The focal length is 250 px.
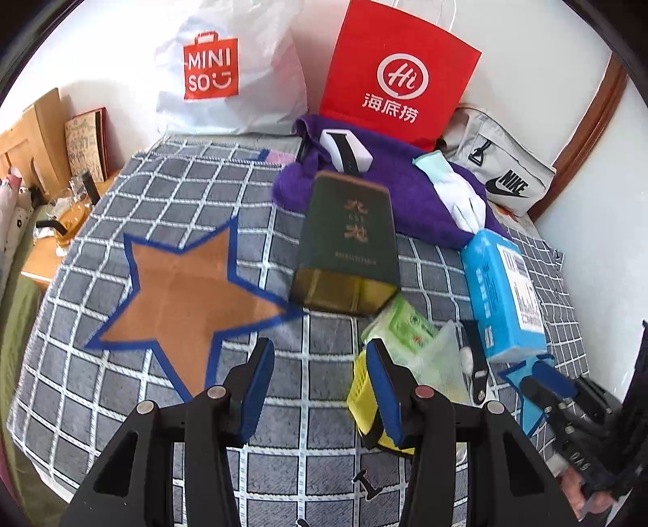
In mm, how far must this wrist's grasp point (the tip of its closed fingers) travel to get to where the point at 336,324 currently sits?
84

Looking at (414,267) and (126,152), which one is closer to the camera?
(414,267)

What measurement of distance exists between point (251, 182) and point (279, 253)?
11.5 centimetres

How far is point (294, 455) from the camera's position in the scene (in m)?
0.149

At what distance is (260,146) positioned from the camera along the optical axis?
327 mm

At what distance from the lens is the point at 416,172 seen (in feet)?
1.257

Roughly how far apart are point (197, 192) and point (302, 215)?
130 mm

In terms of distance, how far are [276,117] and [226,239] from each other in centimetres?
22.3

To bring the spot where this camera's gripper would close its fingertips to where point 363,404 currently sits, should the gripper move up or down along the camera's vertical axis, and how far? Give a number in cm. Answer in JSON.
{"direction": "down", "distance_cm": 4.9}

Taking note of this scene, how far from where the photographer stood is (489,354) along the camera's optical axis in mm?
215

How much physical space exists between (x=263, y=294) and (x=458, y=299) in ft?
0.728

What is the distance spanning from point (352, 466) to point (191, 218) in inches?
10.89

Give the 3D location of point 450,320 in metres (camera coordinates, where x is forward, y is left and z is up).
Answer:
(0.246, -0.143, -0.042)

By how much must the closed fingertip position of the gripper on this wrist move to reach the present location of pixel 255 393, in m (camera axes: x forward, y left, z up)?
(-0.048, 0.023, -0.006)

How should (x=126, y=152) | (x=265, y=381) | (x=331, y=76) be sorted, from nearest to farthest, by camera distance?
1. (x=265, y=381)
2. (x=331, y=76)
3. (x=126, y=152)

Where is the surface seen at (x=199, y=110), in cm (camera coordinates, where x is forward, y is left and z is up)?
(26.7, 17.6, 24.9)

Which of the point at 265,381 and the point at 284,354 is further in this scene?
the point at 284,354

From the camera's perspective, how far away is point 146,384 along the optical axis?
0.146 m

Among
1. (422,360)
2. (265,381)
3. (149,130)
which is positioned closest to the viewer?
(265,381)

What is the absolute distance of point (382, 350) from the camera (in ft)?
0.340

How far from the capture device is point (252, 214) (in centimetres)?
25.2

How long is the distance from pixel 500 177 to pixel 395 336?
455mm

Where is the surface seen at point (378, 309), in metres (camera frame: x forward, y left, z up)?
(0.210, -0.050, -0.024)

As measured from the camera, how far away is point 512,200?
421 millimetres

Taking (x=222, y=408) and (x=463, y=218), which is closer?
(x=222, y=408)

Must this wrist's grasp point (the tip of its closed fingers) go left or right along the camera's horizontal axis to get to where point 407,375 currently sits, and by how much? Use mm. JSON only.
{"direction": "right", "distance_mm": 33}

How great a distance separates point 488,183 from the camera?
405 millimetres
